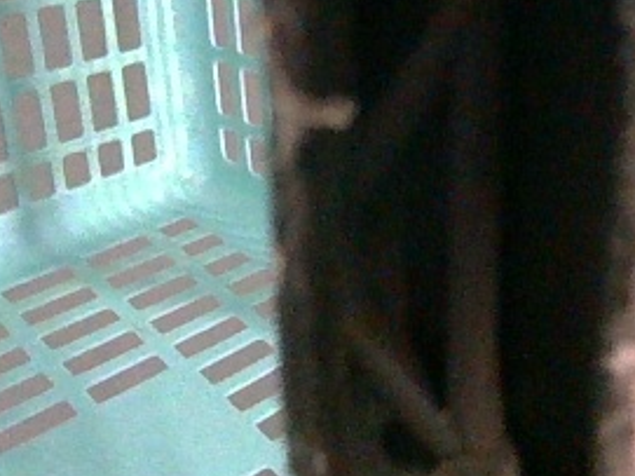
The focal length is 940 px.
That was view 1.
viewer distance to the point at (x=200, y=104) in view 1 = 358 mm
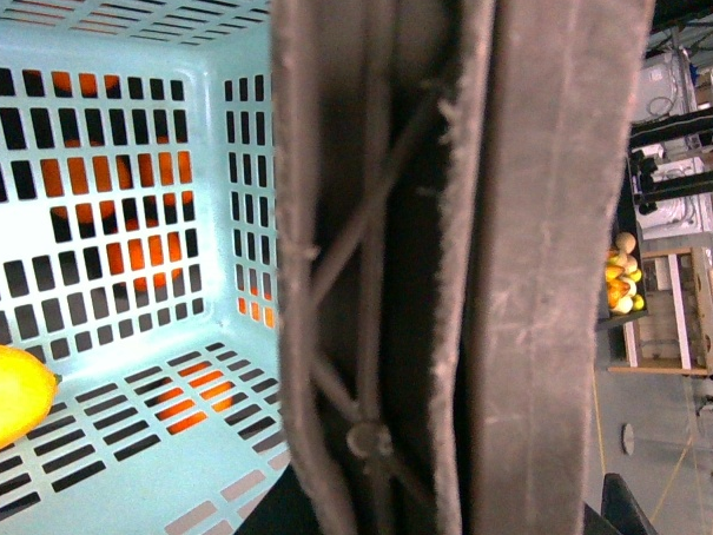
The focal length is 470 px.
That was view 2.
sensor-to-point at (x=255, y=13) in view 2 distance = 236 mm
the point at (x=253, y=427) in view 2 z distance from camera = 276 mm
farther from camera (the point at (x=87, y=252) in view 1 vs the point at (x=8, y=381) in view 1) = the point at (x=87, y=252) in view 1
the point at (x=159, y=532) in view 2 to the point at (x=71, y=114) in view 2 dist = 227 mm
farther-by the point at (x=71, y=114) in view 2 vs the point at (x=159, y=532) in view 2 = 54 mm
